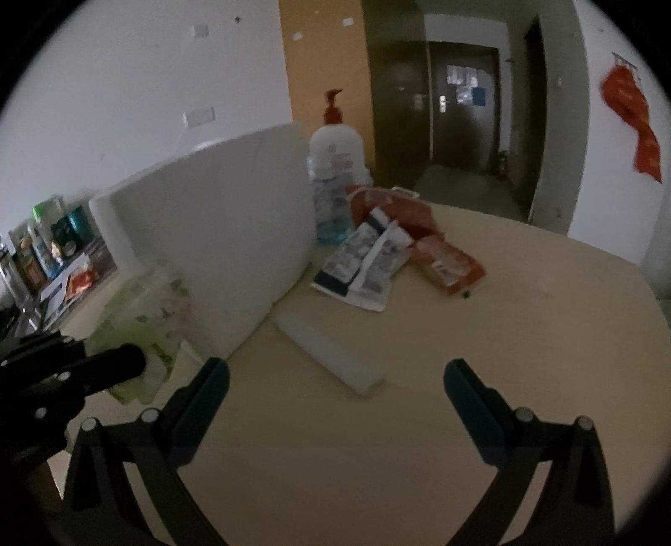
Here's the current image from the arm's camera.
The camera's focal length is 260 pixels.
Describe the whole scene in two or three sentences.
A pale table with a rounded edge holds a large white block, a white strip, bottles and a few red and white packets, with dark gripper fingers in the foreground. On the left, more bottles and small items are crowded together beside a plain white wall. In the background, a hallway leads to a dark door, and something red hangs on the wall at the right.

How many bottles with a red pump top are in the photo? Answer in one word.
One

What depth does the camera see the blue-and-white packet at 365,261 at? I need it in cm.
26.2 centimeters

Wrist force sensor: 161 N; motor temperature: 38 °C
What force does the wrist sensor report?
161 N

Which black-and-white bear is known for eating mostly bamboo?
The giant panda

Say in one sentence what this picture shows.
A robot gripper's view of a light tabletop holding a big white foam-like block, a pump bottle, some packets and a thin white strip.

